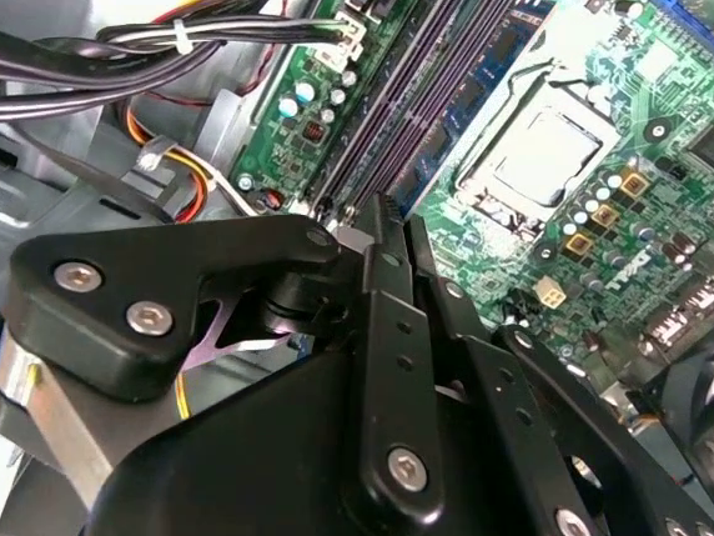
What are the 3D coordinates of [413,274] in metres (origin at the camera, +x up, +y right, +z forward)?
(-0.002, 0.016, 0.137)

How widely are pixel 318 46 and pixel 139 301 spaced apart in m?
0.131

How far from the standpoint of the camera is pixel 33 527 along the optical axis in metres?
0.171

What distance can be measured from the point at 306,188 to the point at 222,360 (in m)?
0.127

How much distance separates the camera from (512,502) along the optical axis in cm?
7.2

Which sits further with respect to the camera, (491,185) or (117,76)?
(491,185)

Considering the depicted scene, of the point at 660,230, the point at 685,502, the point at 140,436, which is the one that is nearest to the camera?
the point at 140,436

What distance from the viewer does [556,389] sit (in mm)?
111

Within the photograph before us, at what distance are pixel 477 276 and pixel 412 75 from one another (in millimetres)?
111

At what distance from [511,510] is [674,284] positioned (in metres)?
0.246

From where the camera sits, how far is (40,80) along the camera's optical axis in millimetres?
133

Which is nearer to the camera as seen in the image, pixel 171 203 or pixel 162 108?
pixel 171 203

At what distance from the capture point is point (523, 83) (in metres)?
0.208

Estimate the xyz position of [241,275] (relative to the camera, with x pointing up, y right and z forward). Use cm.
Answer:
(-0.1, -2.3, 9.9)

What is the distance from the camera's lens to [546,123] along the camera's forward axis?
0.214 meters

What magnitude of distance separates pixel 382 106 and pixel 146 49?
0.313 ft

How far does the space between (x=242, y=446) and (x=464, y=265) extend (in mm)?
208

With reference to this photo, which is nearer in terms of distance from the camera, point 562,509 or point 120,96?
point 562,509

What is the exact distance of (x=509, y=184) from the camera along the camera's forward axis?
22.9 centimetres

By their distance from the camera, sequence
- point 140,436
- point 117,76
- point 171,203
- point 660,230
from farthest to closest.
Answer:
1. point 660,230
2. point 171,203
3. point 117,76
4. point 140,436

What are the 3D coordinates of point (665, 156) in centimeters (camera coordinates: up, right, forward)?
(5.1, 14.3, 22.6)

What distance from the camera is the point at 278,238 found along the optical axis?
11.0cm

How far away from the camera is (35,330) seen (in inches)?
2.76
